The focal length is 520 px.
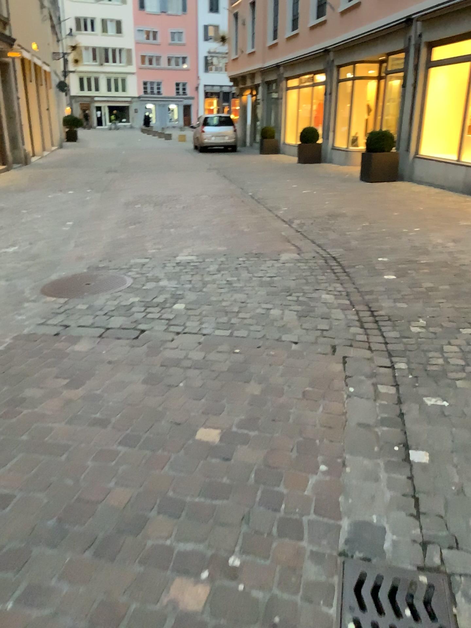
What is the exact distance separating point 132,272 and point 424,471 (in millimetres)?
3200

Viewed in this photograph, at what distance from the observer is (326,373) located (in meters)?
2.83

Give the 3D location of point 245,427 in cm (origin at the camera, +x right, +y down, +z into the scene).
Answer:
(5, 53, 230)

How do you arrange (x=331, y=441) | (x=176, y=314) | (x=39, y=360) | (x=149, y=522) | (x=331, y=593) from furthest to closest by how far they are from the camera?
(x=176, y=314)
(x=39, y=360)
(x=331, y=441)
(x=149, y=522)
(x=331, y=593)

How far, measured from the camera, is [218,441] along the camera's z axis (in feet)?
7.18

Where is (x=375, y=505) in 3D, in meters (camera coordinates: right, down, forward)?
(0.50, 0.71, 1.87)

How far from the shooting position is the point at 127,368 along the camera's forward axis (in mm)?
2834

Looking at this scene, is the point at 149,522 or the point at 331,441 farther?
the point at 331,441

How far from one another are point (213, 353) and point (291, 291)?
1.34 meters

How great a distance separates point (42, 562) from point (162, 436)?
0.73 meters

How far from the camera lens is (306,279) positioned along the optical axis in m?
4.49

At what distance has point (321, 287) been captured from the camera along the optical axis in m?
4.31

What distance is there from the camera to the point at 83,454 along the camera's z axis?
2.09 metres

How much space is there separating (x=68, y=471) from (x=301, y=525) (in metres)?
0.89

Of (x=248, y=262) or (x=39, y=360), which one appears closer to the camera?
(x=39, y=360)

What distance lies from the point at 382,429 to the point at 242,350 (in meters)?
1.01

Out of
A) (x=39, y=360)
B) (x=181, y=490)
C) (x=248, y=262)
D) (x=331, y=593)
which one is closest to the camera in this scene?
(x=331, y=593)

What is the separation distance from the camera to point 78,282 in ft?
14.3

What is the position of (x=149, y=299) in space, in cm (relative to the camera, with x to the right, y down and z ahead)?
(-64, -6, 395)

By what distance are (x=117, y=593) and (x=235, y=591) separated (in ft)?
1.10

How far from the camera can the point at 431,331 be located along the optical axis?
3.41 meters

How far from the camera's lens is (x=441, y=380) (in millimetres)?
2746

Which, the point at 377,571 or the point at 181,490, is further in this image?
the point at 181,490
